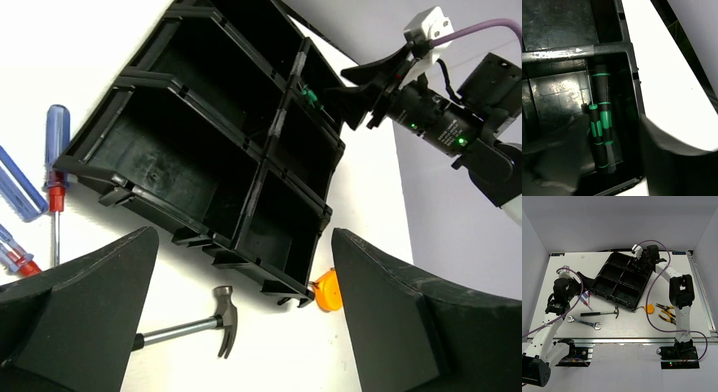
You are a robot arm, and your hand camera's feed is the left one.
Which way is the tape measure at pixel (326, 293) from the fingertips, left or right, and how far? Measure in inches. Roughly is fine. Reply in plain English. Just about 5 inches right.
How much reach is still needed along the approach axis to get level with the tape measure at pixel (326, 293)? Measure in inches. Roughly is fine. Reply in plain English. 5 inches.
how far in front of the tool tip is the tray at pixel (221, 155), along the approach
Measure in inches. Roughly is fine. Reply in plain English. 8 inches.
Tell me which way, left or right, the TCP should go for the tray at pixel (221, 155). Reply in plain English. I'm going with left.
